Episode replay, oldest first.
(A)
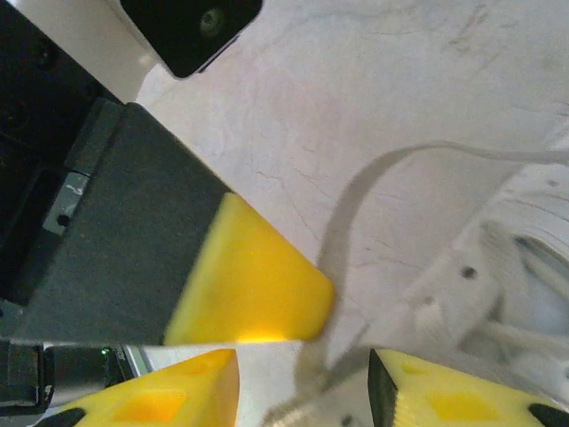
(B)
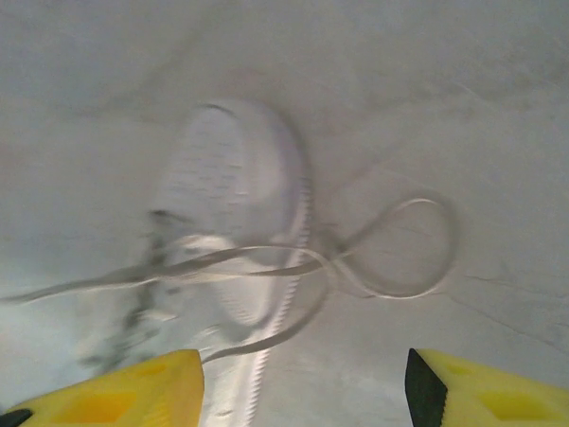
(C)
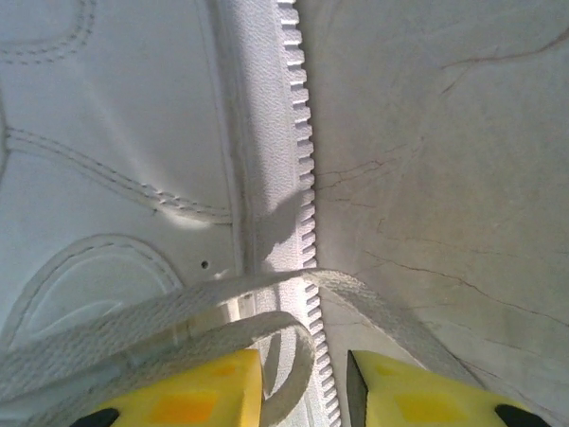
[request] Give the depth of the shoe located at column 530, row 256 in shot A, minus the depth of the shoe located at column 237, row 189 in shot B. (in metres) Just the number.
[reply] -0.130
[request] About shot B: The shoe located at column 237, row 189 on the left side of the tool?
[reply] Yes
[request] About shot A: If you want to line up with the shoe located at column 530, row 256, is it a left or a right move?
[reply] right
